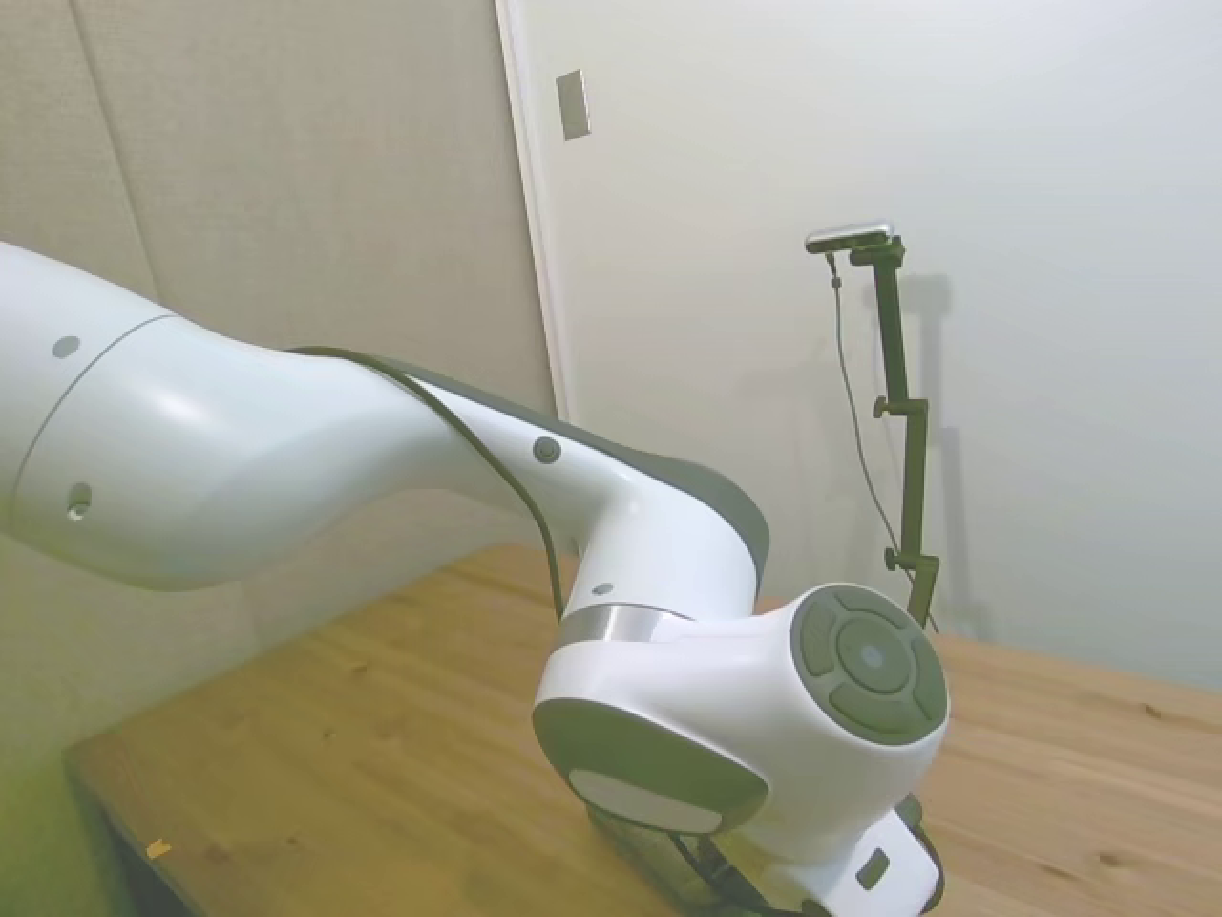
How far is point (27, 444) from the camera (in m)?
0.265
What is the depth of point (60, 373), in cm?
26.9
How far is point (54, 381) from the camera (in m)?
0.268
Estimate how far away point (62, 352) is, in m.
0.271
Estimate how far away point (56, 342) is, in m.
0.272
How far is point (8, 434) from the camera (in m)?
0.264
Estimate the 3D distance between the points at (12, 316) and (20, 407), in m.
0.035
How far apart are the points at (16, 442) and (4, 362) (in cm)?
2.9
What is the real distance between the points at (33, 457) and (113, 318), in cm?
5.9
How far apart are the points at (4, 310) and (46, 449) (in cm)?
5.2
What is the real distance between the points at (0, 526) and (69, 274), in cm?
10.1
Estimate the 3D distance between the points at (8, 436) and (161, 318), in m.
0.070
